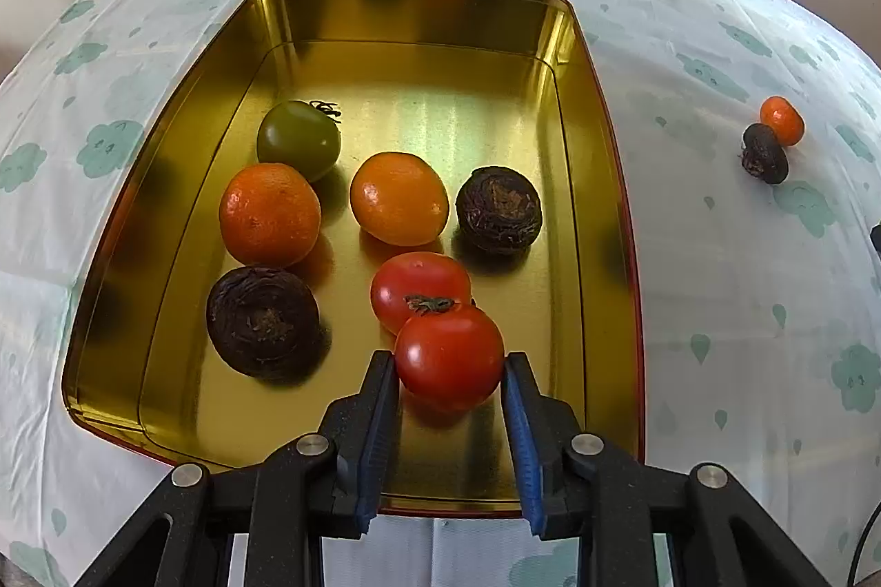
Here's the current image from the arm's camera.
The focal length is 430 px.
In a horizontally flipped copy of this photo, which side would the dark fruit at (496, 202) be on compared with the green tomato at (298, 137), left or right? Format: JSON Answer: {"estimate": "left"}
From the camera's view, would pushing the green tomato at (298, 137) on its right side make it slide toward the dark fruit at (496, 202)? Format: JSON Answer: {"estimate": "no"}
